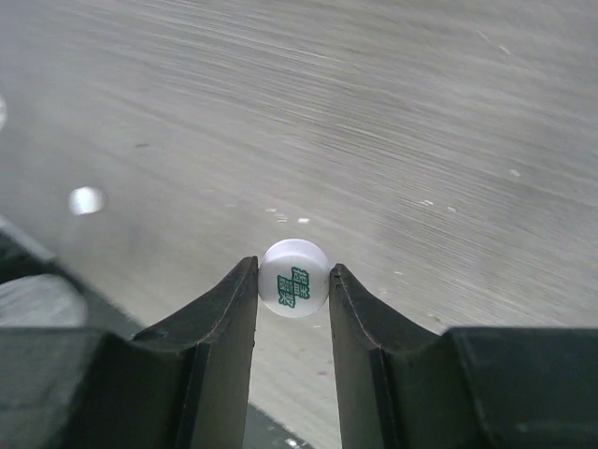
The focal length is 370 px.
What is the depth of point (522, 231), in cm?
26.6
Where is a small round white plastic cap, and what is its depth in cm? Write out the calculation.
Location: (293, 273)
Edges: (290, 317), (296, 240)
Size in the image = √((296 - 290)² + (317 - 240)²) = 77 px
Real size ≈ 3.0 cm
Depth = focal length · real size / size in the image = 370 · 3.0 / 77 = 14.4 cm
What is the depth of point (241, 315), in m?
0.106
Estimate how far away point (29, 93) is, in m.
0.493
